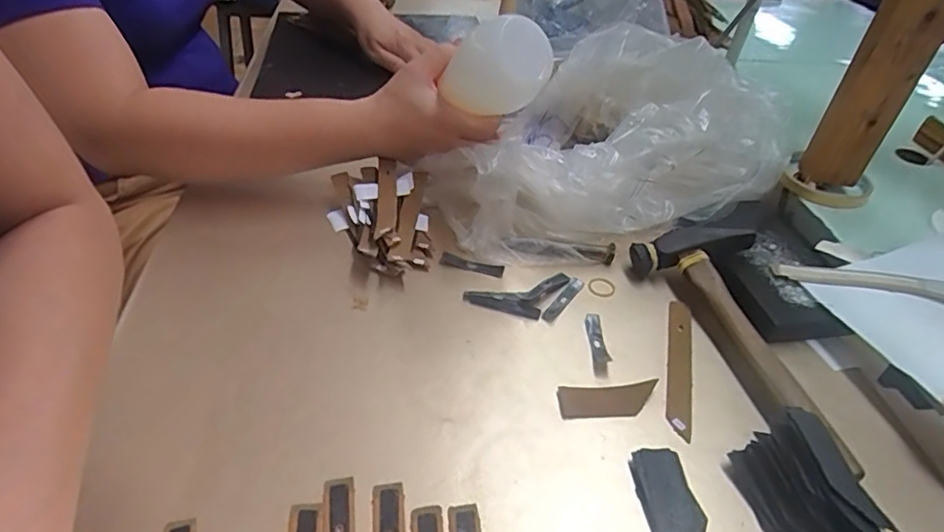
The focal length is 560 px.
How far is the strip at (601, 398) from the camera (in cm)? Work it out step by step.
Edges: (556, 395), (655, 386)
Actual span ≈ 6.4 cm
Apparent span = √((655 − 556)² + (395 − 386)²) = 99 px
Distance from the camera = focal length × actual span ÷ apparent span = 560 × 6.4 ÷ 99 = 36.2 cm
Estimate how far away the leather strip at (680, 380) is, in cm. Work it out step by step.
Edges: (681, 302), (677, 434)
Actual span ≈ 9.3 cm
Apparent span = √((681 − 677)² + (434 − 302)²) = 132 px
Distance from the camera = focal length × actual span ÷ apparent span = 560 × 9.3 ÷ 132 = 39.5 cm
